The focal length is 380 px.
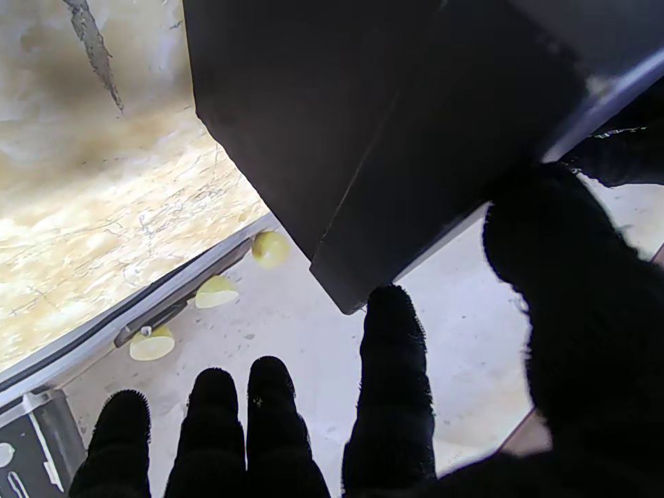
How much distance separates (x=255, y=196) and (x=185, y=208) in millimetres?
79

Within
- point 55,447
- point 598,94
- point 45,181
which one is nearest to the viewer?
point 598,94

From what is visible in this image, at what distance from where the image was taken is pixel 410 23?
0.081 m

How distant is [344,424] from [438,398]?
90 mm

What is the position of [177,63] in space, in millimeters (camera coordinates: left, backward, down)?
(77, -181, -92)

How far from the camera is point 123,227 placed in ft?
0.860

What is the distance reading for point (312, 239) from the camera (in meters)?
0.180

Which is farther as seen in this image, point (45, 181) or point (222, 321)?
point (222, 321)

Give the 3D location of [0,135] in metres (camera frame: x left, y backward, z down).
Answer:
(0.142, -0.149, -0.049)

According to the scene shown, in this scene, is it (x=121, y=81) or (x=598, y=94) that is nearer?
(x=598, y=94)

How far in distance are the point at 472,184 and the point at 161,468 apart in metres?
0.349

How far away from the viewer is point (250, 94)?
0.503 ft

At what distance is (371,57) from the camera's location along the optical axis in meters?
0.095

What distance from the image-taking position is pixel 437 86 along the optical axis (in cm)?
8.4

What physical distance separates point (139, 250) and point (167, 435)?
167 millimetres

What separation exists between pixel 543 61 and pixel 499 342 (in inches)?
14.47

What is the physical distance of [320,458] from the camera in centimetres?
32.5

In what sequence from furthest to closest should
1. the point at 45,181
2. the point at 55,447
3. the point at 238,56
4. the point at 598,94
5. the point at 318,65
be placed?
the point at 55,447 → the point at 45,181 → the point at 238,56 → the point at 318,65 → the point at 598,94

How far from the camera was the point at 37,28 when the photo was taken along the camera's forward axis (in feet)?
0.420

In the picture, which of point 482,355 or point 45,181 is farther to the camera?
point 482,355

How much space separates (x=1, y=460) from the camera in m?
0.313

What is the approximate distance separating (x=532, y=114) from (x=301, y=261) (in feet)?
1.177

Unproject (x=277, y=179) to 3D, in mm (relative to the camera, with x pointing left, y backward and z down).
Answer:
(26, -176, -33)
